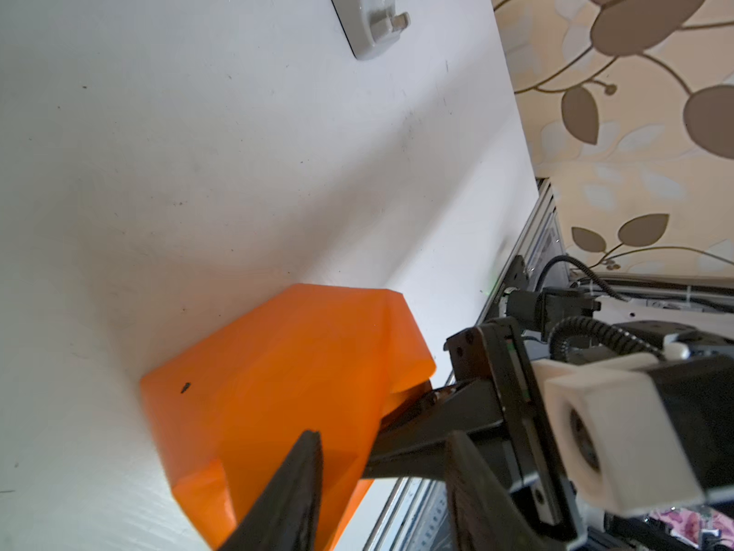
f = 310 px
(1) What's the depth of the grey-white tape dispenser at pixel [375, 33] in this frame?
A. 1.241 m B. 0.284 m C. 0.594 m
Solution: B.
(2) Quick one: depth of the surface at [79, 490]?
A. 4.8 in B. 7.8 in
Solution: B.
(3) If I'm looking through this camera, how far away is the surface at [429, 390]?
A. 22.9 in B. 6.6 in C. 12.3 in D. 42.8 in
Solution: B.
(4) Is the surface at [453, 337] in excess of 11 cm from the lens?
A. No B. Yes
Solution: B.
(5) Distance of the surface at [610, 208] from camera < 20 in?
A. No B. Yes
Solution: A.
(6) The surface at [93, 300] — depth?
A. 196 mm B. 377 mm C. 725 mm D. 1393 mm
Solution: A.
